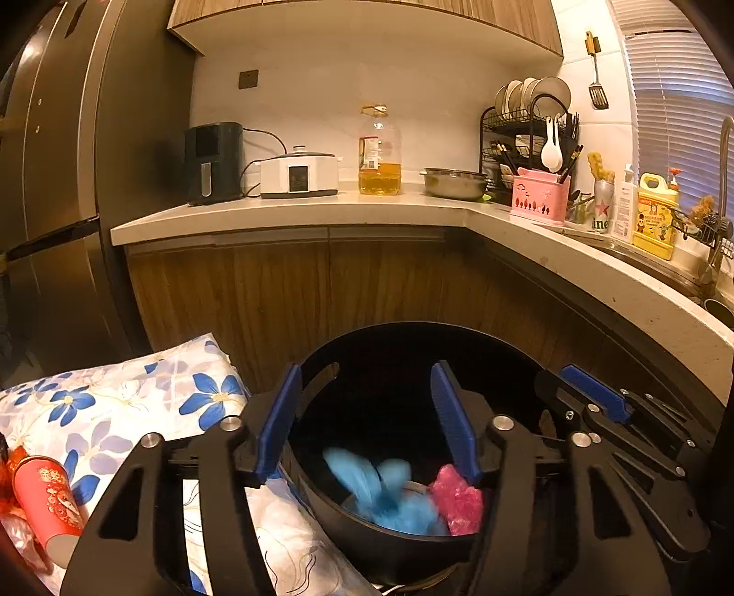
Prompt: Which object, the black bin @ <390, 541> or the kitchen counter @ <284, 213>, has more distance to the camera?
Response: kitchen counter

Prompt: Is the separation between the point at <539, 260> and the camera under 10 in? Yes or no?
Response: no

Prompt: How far does the point at <481, 432> lie from the point of view of this shot? I need it in inches. Number only.
Response: 3.0

Prompt: How far from the camera would you say the point at <327, 438> is? I need it in inches. Number only.
Response: 10.2

Prompt: How far from the camera would you say the point at <435, 441> is? I need it in inches. Number only.
Response: 12.4

